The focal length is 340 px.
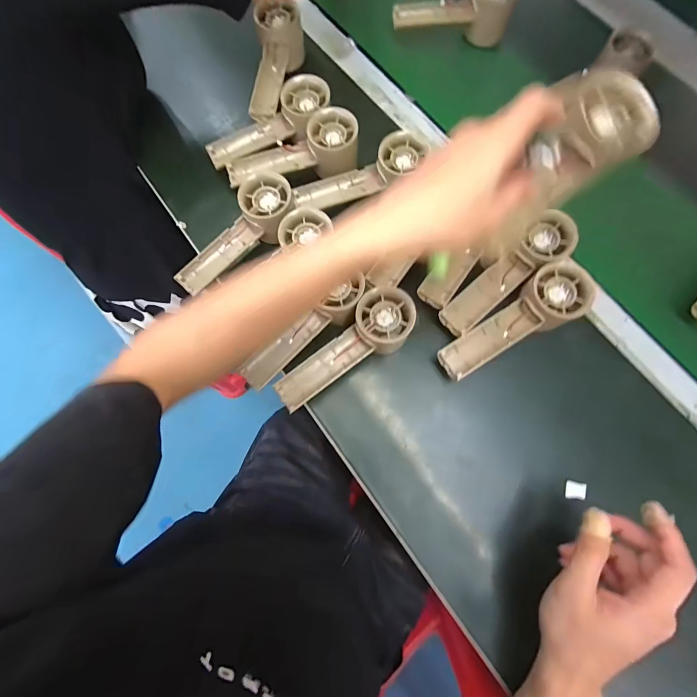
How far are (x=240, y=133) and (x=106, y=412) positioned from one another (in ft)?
1.211

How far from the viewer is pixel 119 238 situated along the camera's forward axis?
1.594 feet

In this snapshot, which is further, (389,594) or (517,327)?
(389,594)

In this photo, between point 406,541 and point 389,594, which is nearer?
point 406,541

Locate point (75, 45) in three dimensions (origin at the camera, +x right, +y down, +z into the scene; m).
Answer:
(-0.275, -0.305, 0.341)

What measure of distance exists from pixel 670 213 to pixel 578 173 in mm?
352

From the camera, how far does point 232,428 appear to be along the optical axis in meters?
1.182

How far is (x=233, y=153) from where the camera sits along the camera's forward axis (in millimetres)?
414

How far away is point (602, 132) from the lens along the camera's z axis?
0.806 ft

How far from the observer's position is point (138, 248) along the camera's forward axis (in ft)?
1.675

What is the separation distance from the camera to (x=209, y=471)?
1149 millimetres

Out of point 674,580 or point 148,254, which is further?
point 148,254

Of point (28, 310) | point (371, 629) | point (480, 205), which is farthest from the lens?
point (28, 310)

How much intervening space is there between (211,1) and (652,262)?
0.647 meters

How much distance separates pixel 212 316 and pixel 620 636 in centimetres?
36.7

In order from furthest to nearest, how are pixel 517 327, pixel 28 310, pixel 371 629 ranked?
pixel 28 310
pixel 371 629
pixel 517 327

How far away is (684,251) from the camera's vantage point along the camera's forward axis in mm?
449

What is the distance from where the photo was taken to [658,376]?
35.9 centimetres

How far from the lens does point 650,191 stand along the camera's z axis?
1.611 feet

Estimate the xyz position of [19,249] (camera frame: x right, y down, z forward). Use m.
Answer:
(-1.323, -0.398, 1.365)

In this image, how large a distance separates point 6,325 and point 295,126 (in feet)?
5.330

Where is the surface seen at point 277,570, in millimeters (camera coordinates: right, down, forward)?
(-85, 266, 407)

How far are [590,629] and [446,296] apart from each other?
11.34 inches
